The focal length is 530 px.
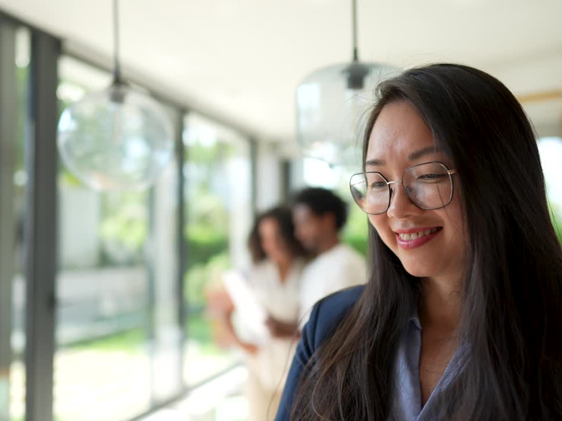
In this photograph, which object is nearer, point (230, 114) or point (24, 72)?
point (24, 72)

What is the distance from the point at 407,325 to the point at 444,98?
438mm

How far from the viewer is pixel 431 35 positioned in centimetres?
298

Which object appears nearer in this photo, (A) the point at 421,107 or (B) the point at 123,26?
(A) the point at 421,107

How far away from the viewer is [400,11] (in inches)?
104

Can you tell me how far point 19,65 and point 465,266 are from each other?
2.63m

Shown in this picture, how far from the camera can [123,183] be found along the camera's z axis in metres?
1.67

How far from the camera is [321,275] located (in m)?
2.28

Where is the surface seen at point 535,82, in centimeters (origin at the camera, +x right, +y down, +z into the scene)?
(192, -97, 394)

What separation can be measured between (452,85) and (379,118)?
0.15 meters

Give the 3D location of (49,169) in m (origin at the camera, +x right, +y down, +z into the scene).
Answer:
(-1.22, -0.22, 2.88)

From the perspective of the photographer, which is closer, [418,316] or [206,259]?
[418,316]

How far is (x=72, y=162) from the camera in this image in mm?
1618

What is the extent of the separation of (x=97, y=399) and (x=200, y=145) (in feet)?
7.85

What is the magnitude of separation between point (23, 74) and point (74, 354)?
1.65m

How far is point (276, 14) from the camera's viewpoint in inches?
107

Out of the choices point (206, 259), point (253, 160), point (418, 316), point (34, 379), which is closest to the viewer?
point (418, 316)

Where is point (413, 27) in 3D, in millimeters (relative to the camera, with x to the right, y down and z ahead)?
(715, -986, 2856)

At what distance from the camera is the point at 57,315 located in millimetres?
2964

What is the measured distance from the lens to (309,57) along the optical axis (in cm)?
338

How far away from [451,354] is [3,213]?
236 cm

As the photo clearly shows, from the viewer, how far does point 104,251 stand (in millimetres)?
3699

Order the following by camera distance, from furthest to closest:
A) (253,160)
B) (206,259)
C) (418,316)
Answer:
(253,160) → (206,259) → (418,316)
